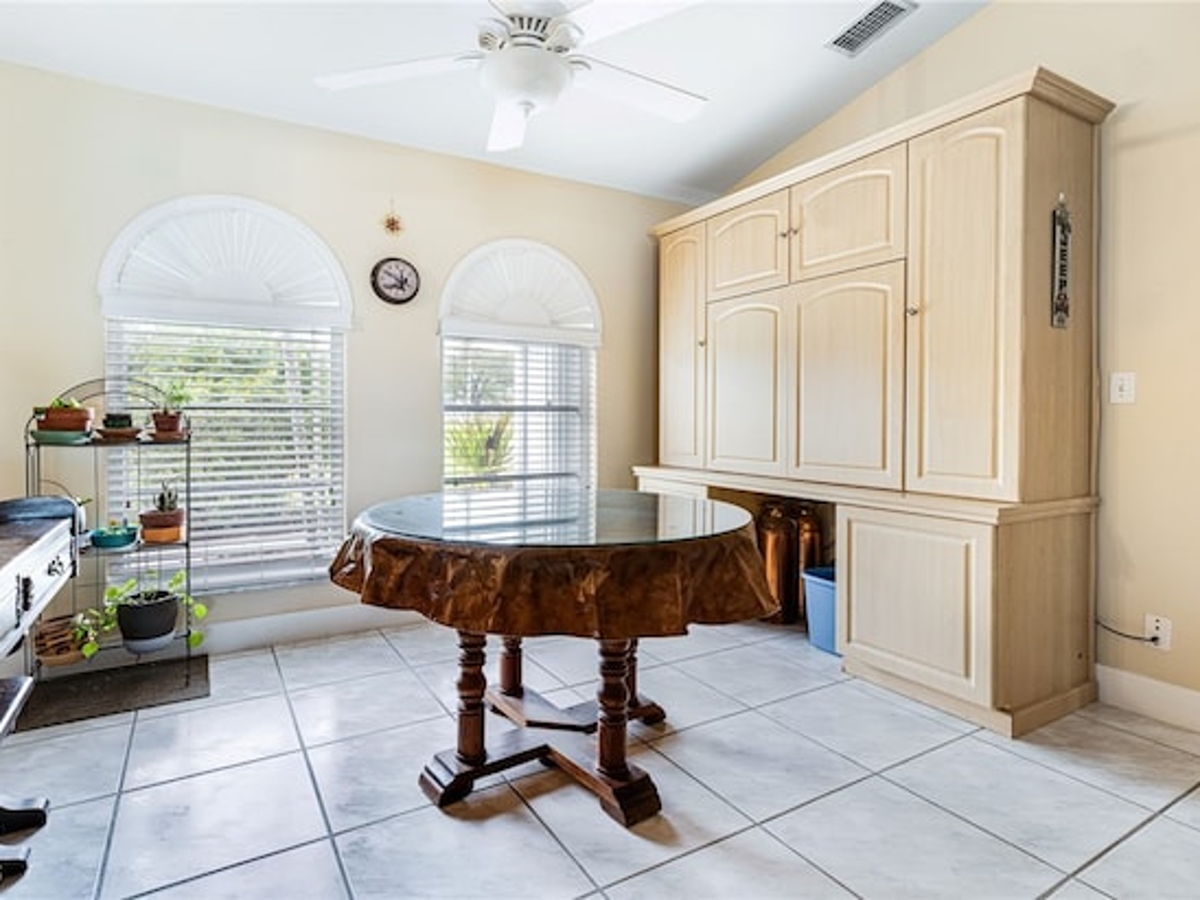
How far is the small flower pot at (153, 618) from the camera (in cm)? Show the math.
Opposite edges: (116, 620), (180, 620)
Actual size ≈ 27.5 cm
Size in the image = 180 - 116 = 64 px
Focal length ≈ 660 px
Distance = focal length · actual size / size in the image = 660 · 27.5 / 64 = 283.6 cm
